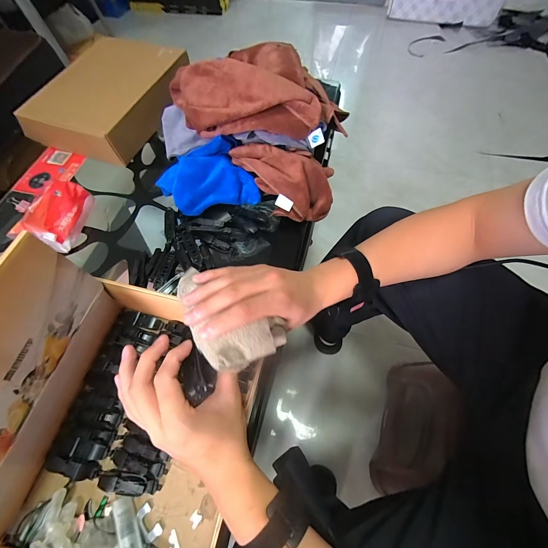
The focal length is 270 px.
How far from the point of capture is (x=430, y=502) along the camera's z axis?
33.4 cm

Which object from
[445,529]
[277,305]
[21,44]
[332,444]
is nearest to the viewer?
[277,305]

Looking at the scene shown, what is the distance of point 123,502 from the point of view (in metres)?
0.351

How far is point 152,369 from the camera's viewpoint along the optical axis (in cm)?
24.0

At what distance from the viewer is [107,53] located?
71.4 centimetres

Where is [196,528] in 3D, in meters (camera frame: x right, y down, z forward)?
(-0.100, 0.328, 0.344)

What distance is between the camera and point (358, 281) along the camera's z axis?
0.325 metres

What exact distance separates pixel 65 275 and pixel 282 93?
43.8cm

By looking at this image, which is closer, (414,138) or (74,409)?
(74,409)

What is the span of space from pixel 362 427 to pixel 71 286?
2.711 ft

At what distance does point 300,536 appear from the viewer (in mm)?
230

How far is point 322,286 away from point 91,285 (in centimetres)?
31.2

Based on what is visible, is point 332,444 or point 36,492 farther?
point 332,444

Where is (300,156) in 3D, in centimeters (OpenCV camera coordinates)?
(5.2, -22.6, 51.3)

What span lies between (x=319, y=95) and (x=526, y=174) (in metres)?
1.234

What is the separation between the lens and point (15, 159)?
1150 millimetres

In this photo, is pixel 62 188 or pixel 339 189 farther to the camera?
pixel 339 189

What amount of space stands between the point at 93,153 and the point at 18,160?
86.1 centimetres

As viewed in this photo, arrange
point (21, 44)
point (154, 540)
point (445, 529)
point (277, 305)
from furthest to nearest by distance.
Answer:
point (21, 44)
point (154, 540)
point (445, 529)
point (277, 305)

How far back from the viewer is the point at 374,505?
364mm

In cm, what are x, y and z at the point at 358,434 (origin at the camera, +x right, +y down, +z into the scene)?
(25.0, 47.6, 79.4)

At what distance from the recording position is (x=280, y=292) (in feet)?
0.861

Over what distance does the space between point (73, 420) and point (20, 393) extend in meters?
0.124
